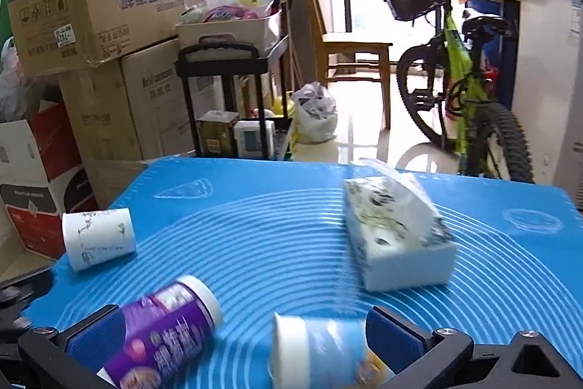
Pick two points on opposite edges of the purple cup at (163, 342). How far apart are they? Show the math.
True size: about 6.3 cm
Endpoints: (128, 303), (184, 365)
Apparent size = sqrt((184 - 128)^2 + (365 - 303)^2) = 84 px
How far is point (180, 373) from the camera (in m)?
0.29
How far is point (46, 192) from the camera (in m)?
0.94
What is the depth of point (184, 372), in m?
0.29
